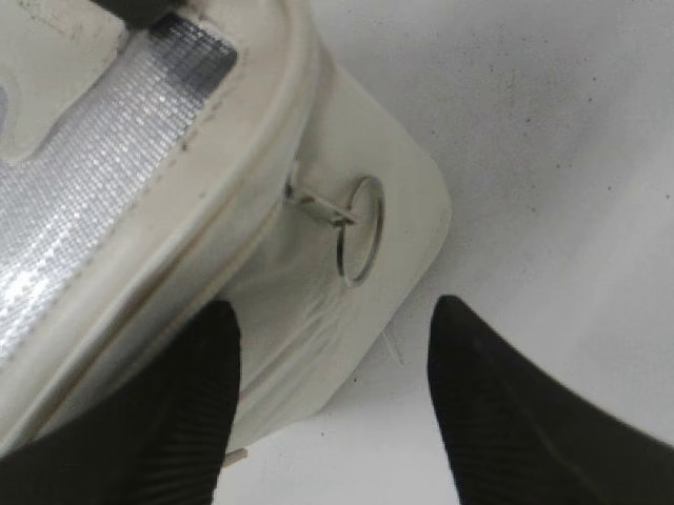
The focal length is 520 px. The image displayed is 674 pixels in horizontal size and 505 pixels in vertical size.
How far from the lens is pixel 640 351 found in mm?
192

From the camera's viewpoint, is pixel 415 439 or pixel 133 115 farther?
pixel 415 439

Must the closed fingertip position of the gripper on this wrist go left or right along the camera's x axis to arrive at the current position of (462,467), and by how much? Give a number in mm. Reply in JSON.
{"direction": "right", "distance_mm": 25}

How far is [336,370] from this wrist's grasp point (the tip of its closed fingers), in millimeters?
82

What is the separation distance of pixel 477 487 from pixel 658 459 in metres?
0.035

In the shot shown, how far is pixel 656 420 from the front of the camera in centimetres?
18.5

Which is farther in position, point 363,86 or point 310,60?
point 363,86

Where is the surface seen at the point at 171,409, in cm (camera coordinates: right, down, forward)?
(-2.5, 2.6, 7.7)

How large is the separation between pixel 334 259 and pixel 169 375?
0.229ft

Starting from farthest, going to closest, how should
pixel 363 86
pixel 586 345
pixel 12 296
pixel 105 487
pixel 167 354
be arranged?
pixel 363 86 > pixel 586 345 > pixel 12 296 > pixel 167 354 > pixel 105 487

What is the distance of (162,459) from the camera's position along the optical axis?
7.2cm

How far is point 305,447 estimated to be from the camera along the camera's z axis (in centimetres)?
22.9

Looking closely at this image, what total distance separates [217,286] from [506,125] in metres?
0.173

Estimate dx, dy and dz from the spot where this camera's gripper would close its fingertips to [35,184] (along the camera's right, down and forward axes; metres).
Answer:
(-0.070, -0.037, 0.001)

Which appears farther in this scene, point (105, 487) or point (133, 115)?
point (133, 115)

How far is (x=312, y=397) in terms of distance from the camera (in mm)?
196

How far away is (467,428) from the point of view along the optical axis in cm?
9.5

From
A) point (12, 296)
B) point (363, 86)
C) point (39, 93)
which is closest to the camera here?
point (12, 296)

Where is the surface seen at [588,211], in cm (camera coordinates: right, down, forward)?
(10.1, -0.9, 21.1)

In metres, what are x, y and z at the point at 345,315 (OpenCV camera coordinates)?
(0.002, 0.028, 0.174)

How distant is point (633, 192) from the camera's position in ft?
0.677

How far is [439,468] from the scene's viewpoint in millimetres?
207

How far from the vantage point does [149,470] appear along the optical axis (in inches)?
2.63

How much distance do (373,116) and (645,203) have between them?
12.4 centimetres

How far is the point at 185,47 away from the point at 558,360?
17.3cm

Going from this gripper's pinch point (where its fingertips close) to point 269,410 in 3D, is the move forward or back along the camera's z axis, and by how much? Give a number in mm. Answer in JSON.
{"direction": "forward", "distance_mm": 50}

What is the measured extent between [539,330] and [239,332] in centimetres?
13.5
